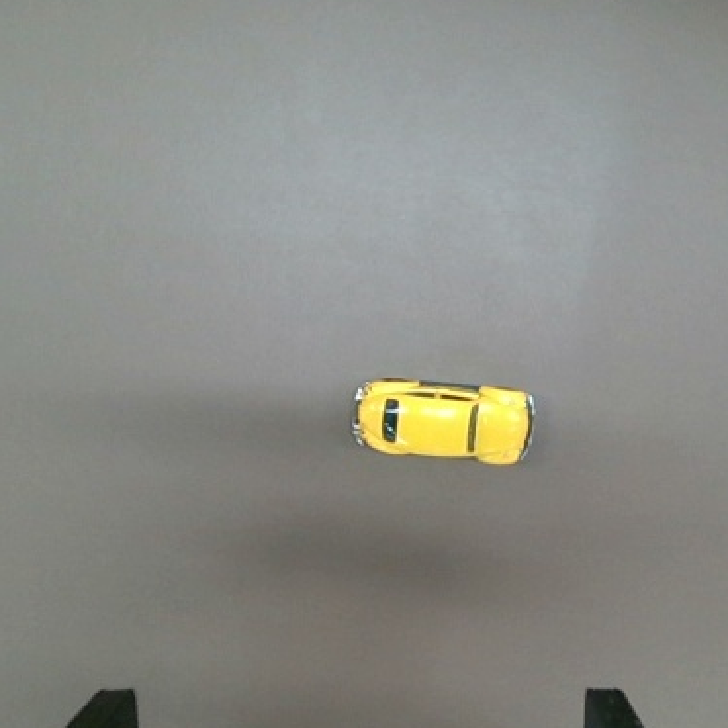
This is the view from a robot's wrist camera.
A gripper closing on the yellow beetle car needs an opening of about 4.3 centimetres.
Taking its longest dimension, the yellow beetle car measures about 10.9 centimetres.
